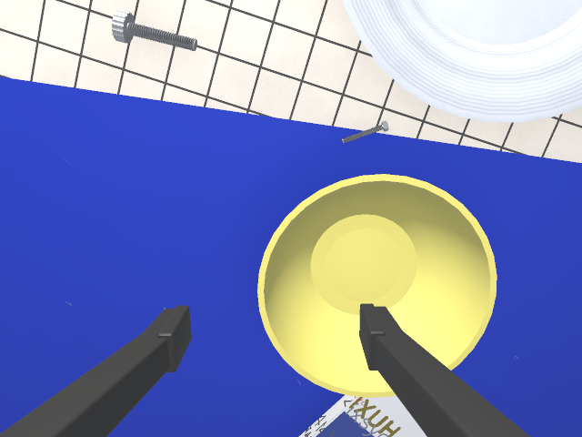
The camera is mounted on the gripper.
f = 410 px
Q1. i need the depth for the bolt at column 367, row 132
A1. 216 mm

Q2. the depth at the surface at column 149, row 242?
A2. 234 mm

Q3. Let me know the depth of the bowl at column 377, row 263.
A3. 231 mm

